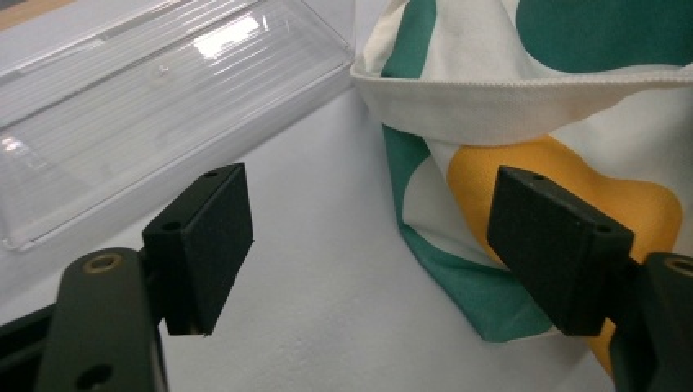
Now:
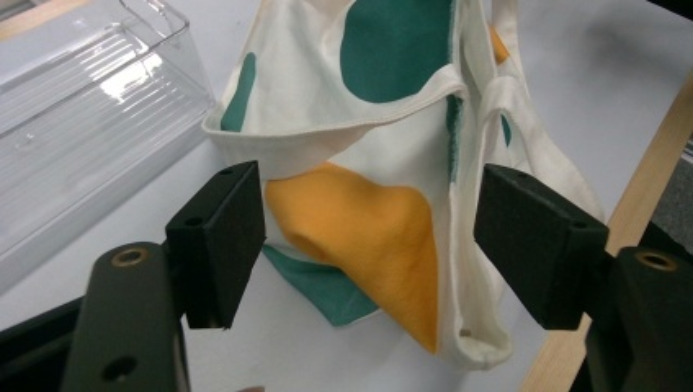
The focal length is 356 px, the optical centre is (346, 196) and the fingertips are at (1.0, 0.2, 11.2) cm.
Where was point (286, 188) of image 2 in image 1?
[484, 160]
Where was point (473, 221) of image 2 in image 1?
out of view
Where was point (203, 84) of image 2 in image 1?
[343, 32]
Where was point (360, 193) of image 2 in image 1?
[586, 182]
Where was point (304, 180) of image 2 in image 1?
[513, 153]
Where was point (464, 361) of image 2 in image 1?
out of view
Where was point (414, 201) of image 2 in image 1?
[666, 205]
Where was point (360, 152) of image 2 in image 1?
[575, 130]
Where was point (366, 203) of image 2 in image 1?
[595, 197]
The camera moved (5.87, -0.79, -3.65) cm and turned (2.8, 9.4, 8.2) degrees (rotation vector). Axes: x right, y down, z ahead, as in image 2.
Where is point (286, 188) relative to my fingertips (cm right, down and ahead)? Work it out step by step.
Same point in image 1: (484, 160)
Lens distortion: small
Corrected for the turn = (484, 160) rotated by (-2.8, -9.4, -8.2) degrees = (415, 164)
Disparity in x = 415 − 286 = 129 px
Pixels from centre = 415 − 346 = 69 px
Depth = (focal length × move right − pixels from centre × move ahead) ÷ disparity = (356 × 5.87 − 69 × (-3.65)) ÷ 129 = (2089.72 − (-251.85)) ÷ 129 = 2341.57 ÷ 129 = 18.2 cm
Right of the camera = (x − centre x) × depth ÷ focal length = (286 − 346) × 18.2 ÷ 356 = -3.1 cm
Down from the camera = (y − centre y) × depth ÷ focal length = (188 − 196) × 18.2 ÷ 356 = -0.4 cm
Offset = (right, down, depth) − fingertips = (-3.1, -0.4, 18.2) − (1.0, 0.2, 11.2) = (-4.1, -0.6, 7.0) cm
Between the fingers? no
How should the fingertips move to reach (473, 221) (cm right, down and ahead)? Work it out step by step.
Same point in image 1: out of view, so can't triangulate
Depth ≈ 16.4 cm
Right of the camera = (x − centre x) × depth ÷ focal length = (473 − 346) × 16.4 ÷ 356 = 5.9 cm
Down from the camera = (y − centre y) × depth ÷ focal length = (221 − 196) × 16.4 ÷ 356 = 1.2 cm
Offset = (right, down, depth) − fingertips = (5.9, 1.2, 16.4) − (1.0, 0.2, 11.2) = (4.9, 1.0, 5.2) cm
Between the fingers? no
